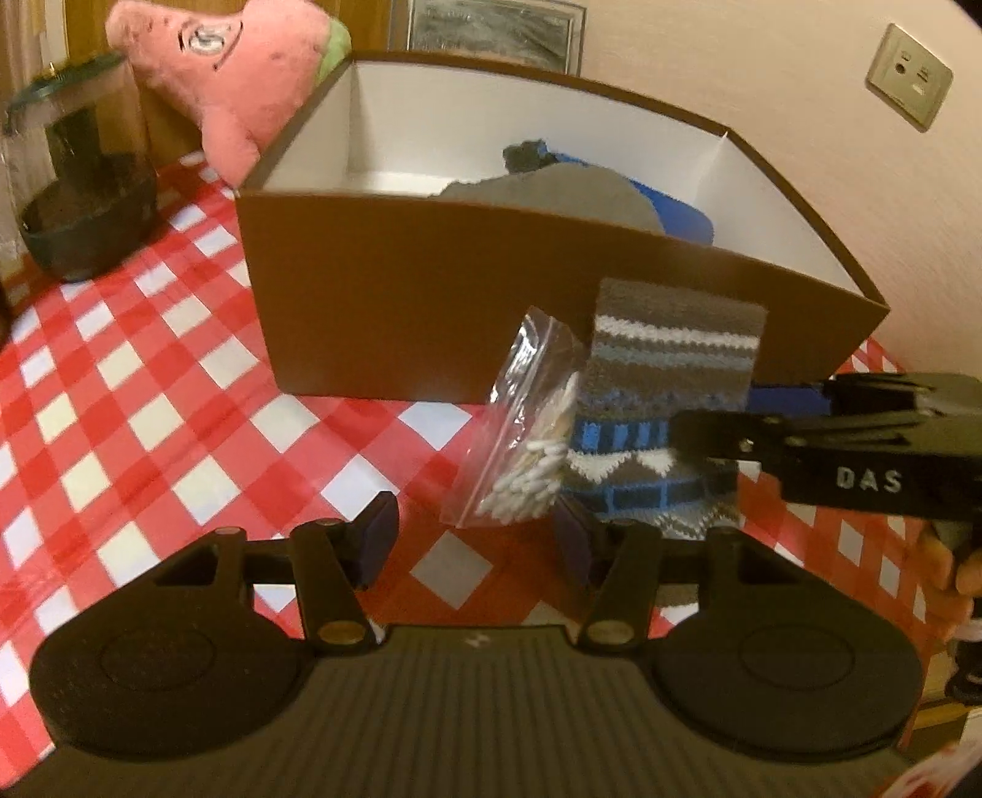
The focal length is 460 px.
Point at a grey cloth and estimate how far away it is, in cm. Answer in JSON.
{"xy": [568, 189], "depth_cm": 28.3}
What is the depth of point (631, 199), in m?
0.26
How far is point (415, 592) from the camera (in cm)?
18.2
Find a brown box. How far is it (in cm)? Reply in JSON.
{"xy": [386, 292], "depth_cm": 17.3}
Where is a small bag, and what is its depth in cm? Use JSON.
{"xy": [506, 480], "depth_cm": 18.1}
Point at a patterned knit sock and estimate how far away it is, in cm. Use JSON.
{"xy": [669, 350], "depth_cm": 17.0}
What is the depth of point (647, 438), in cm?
18.4
